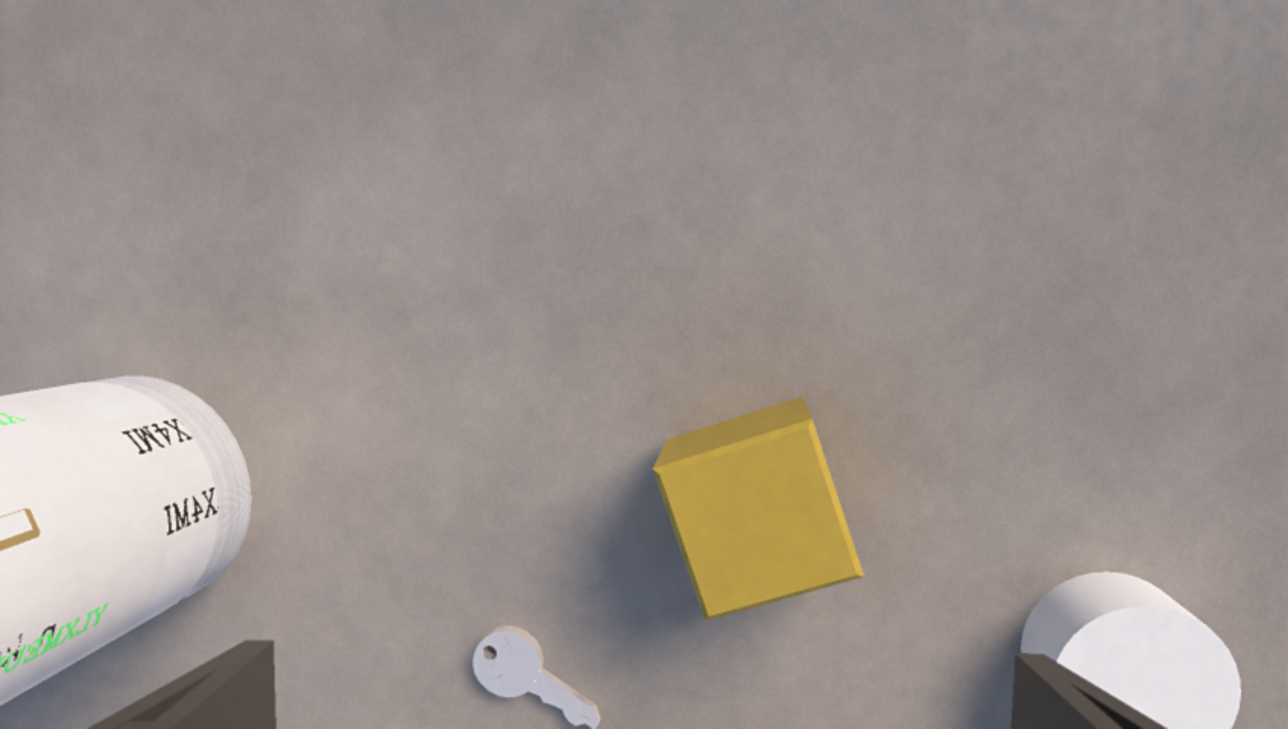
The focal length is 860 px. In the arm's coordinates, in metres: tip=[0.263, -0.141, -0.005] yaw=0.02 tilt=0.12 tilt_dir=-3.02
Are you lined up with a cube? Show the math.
Cube: pixel (755, 511)
Spot straight below the gripper: (691, 508)
Gap right in the image ≈ 0.014 m
Gap up in the image ≈ 0.000 m
Image right, in the arm's axes = (cos(yaw), sin(yaw)) = (cos(0.02), sin(0.02)) = (1.000, 0.020)
Image up, in the arm's axes = (-sin(yaw), cos(yaw)) = (-0.020, 1.000)
Move = gap right * image right + gap up * image up = 0.014 * (1.000, 0.020) + 0.000 * (-0.020, 1.000) = (0.014, 0.000) m
Goal = tip + move = (0.263, -0.141) + (0.014, 0.000) = (0.277, -0.141) m
Distance to move = sqrt(0.014^2 + 0.000^2) = 0.014 m
Lined up (within 0.02 m)? 0.014 < 0.02, so yes
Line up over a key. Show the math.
Key: pixel (527, 675)
Spot straight below the gripper: (691, 508)
Gap right in the image ≈ -0.045 m
Gap up in the image ≈ -0.057 m
Image right, in the arm's axes = (cos(yaw), sin(yaw)) = (cos(0.02), sin(0.02)) = (1.000, 0.020)
Image up, in the arm's axes = (-sin(yaw), cos(yaw)) = (-0.020, 1.000)
Move = gap right * image right + gap up * image up = -0.045 * (1.000, 0.020) + (-0.057) * (-0.020, 1.000) = (-0.044, -0.058) m
Goal = tip + move = (0.263, -0.141) + (-0.044, -0.058) = (0.219, -0.199) m
Distance to move = sqrt((-0.044)^2 + (-0.058)^2) = 0.073 m
Lined up already (within 0.02 m)? 0.073 >= 0.02, so no
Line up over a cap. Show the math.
Cap: pixel (1138, 649)
Spot straight below the gripper: (691, 508)
Gap right in the image ≈ 0.098 m
Gap up in the image ≈ -0.031 m
Image right, in the arm's axes = (cos(yaw), sin(yaw)) = (cos(0.02), sin(0.02)) = (1.000, 0.020)
Image up, in the arm's axes = (-sin(yaw), cos(yaw)) = (-0.020, 1.000)
Move = gap right * image right + gap up * image up = 0.098 * (1.000, 0.020) + (-0.031) * (-0.020, 1.000) = (0.099, -0.029) m
Goal = tip + move = (0.263, -0.141) + (0.099, -0.029) = (0.362, -0.170) m
Distance to move = sqrt(0.099^2 + (-0.029)^2) = 0.103 m
Lined up already (within 0.02 m)? 0.103 >= 0.02, so no
